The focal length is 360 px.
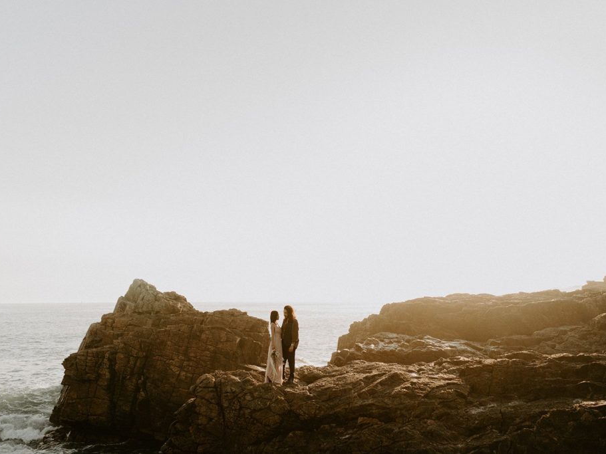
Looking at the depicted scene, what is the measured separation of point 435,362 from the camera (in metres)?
18.8

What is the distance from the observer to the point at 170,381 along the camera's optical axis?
943 inches

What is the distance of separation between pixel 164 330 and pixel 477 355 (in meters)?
20.4

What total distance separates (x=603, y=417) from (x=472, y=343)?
39.2 feet

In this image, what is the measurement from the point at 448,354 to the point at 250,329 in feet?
44.7

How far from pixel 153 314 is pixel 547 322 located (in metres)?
29.4

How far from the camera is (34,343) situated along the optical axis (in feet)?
224

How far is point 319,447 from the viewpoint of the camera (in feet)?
45.1

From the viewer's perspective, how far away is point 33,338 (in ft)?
259

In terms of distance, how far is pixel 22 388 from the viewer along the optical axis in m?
35.7

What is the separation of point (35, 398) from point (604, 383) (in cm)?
4086

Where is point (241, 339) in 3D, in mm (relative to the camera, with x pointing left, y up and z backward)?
(4315, -7988, -25826)

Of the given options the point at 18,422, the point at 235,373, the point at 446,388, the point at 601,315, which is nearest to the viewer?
the point at 446,388

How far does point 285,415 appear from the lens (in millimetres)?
15020

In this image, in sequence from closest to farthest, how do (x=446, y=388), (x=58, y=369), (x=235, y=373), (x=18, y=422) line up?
(x=446, y=388) → (x=235, y=373) → (x=18, y=422) → (x=58, y=369)

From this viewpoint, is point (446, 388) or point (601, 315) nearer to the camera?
point (446, 388)

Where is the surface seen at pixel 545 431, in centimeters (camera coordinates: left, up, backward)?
(-826, -701, -1226)

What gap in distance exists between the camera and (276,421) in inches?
588

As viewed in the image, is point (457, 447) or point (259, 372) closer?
point (457, 447)

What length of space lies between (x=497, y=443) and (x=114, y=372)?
22844 millimetres

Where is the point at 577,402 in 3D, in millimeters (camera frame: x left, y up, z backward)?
(-10100, -6476, -13185)

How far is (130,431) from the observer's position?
23.7 m

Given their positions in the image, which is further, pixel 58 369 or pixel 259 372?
pixel 58 369
